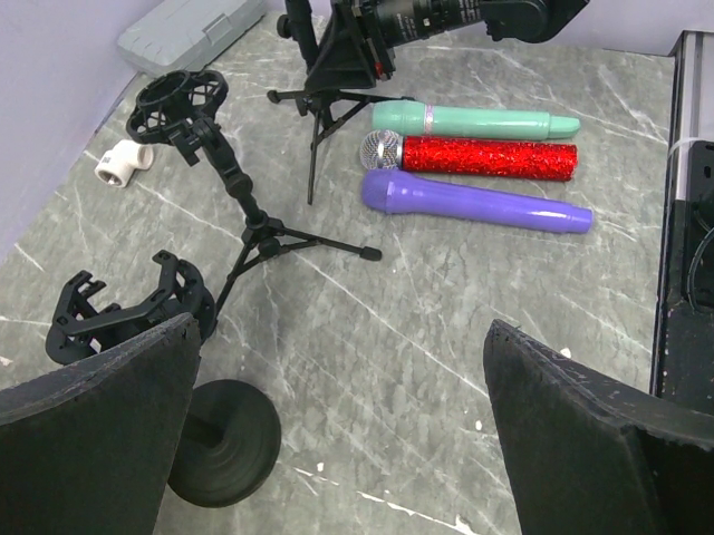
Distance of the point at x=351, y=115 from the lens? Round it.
The camera is 59 centimeters from the point at x=351, y=115.
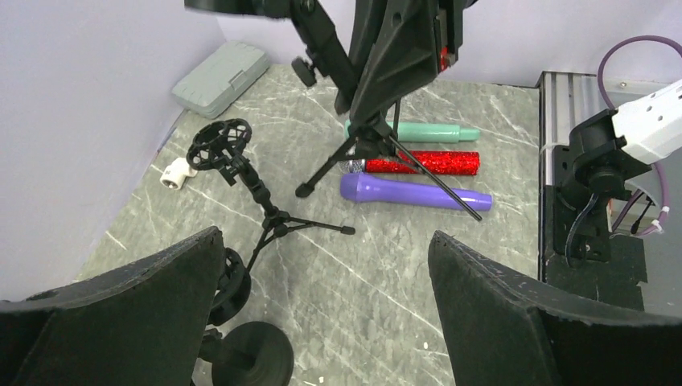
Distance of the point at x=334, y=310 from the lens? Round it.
The camera is 49 centimeters from the point at x=334, y=310.
